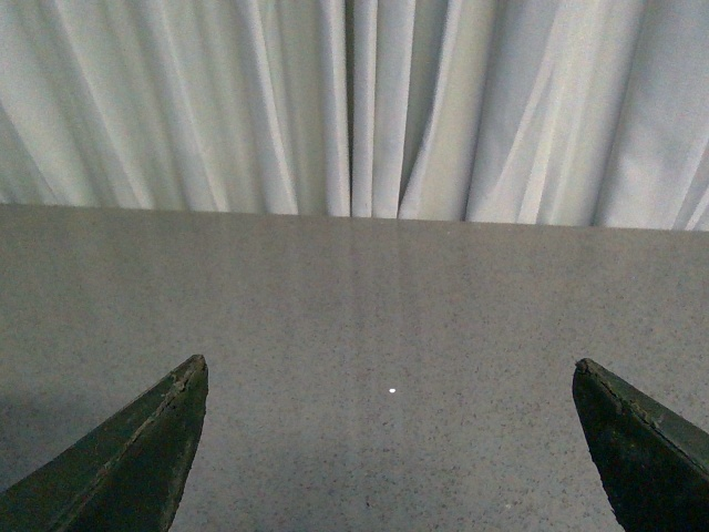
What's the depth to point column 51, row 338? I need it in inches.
18.4 in.

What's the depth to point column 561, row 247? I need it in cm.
The camera is 60.1 cm from point column 561, row 247.

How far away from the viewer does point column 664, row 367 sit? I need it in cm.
Approximately 40.8 cm.

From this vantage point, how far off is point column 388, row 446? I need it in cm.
The camera is 34.4 cm from point column 388, row 446.

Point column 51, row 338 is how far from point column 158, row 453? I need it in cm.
It's about 48.8 cm.

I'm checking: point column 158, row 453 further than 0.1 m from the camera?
no

